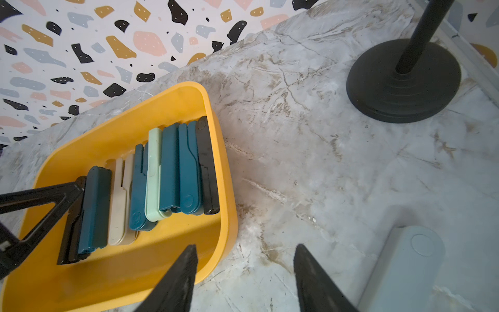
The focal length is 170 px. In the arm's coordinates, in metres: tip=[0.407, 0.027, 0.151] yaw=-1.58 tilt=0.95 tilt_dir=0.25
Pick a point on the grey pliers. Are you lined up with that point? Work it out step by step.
Grey pliers: pixel (405, 264)
Going straight down, the gripper lands at: (285, 248)
Gap right in the image ≈ 0.107 m
Gap up in the image ≈ -0.010 m
Image right, in the arm's axes = (cos(yaw), sin(yaw)) = (cos(-1.58), sin(-1.58)) = (-0.009, -1.000)
Image up, in the arm's axes = (-sin(yaw), cos(yaw)) = (1.000, -0.009)
Move = gap right · image right + gap up · image up = 0.107 · (-0.009, -1.000) + (-0.010) · (1.000, -0.009) = (-0.011, -0.107) m
New position = tip + move = (0.407, 0.027) + (-0.011, -0.107) = (0.396, -0.080) m
Length of the move = √((-0.011)² + (-0.107)²) = 0.108 m
Lined up (within 0.02 m)? 0.108 ≥ 0.02, so no
